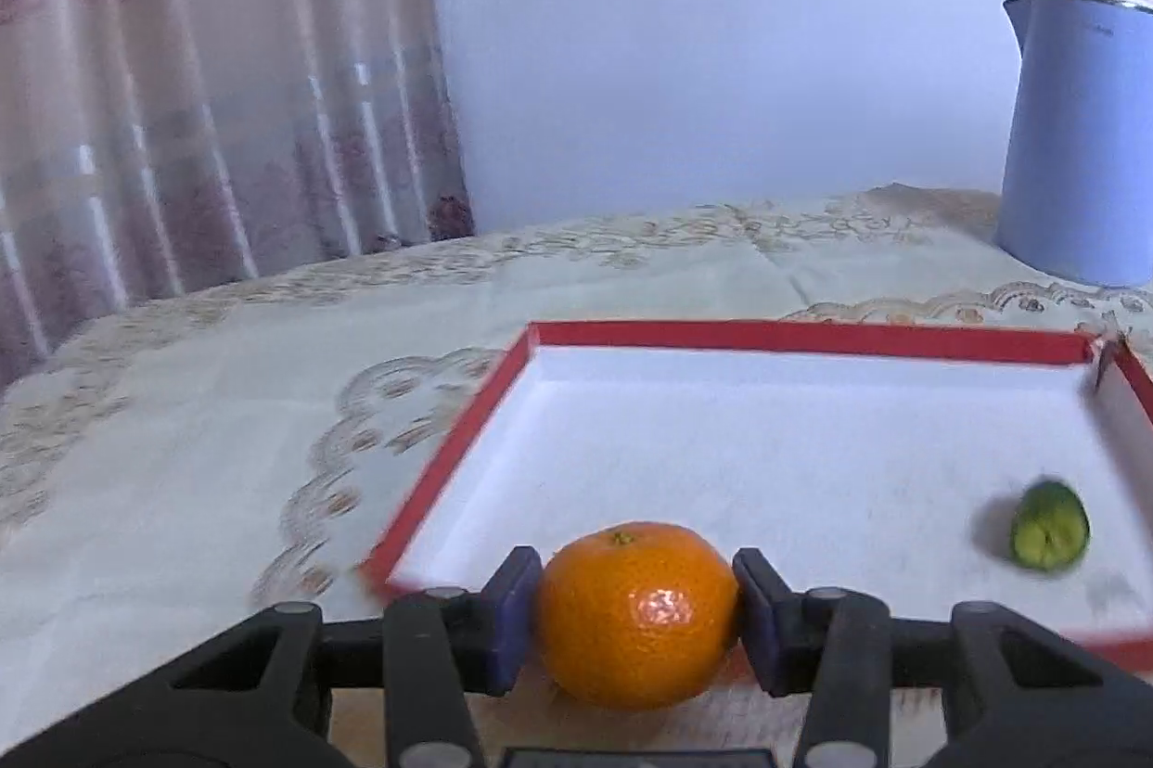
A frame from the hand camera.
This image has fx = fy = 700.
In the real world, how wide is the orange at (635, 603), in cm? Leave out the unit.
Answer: 3.8
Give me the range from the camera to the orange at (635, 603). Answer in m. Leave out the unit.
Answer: 0.120
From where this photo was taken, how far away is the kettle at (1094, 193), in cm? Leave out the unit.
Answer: 42.5
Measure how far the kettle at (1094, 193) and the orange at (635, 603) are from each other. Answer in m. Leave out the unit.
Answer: 0.492
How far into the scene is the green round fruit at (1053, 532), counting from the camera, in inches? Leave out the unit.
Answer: 8.7
